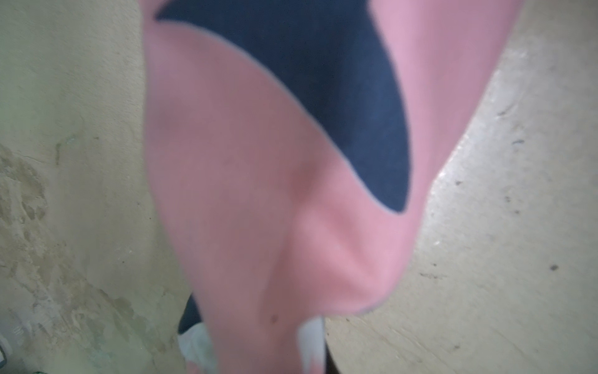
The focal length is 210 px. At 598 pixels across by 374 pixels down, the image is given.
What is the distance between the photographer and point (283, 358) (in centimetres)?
6.2

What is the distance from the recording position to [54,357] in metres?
0.224

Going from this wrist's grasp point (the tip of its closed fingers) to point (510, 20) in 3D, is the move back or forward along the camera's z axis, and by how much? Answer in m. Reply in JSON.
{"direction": "back", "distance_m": 0.021}

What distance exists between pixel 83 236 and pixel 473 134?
0.251 meters

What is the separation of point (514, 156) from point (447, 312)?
78 mm

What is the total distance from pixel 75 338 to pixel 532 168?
1.184 ft

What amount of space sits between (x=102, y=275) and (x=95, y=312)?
46 millimetres

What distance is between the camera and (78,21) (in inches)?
4.36

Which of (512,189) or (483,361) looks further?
(483,361)

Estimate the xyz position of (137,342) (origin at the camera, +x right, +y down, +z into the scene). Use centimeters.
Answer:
(-13.3, 12.9, 18.0)

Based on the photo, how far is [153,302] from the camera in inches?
6.33

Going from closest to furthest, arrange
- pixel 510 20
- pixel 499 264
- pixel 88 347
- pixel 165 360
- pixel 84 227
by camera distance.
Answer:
pixel 510 20
pixel 499 264
pixel 84 227
pixel 165 360
pixel 88 347

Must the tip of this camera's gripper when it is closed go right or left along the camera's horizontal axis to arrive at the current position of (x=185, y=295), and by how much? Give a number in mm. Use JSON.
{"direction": "left", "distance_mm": 76}

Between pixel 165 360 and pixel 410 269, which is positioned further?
pixel 165 360

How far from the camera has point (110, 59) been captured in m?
0.113

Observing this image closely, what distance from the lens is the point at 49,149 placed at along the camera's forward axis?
14.2 cm

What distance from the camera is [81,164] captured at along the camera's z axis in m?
0.139

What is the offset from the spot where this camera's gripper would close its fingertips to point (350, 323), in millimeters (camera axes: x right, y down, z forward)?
(35, 28, 29)

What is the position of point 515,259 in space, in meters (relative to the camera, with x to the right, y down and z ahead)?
(0.102, 0.033, 0.095)

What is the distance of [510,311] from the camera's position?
10.2 centimetres

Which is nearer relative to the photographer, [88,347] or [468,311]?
[468,311]

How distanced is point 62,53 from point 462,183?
0.715 feet

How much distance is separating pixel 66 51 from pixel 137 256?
4.90 inches

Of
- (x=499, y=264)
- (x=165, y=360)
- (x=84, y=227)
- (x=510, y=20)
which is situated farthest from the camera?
(x=165, y=360)

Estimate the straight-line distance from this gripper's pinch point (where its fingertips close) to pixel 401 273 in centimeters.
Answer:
5.7

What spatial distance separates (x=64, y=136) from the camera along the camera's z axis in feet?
0.446

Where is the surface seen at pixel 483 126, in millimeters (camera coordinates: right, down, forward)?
(77, -21, 84)
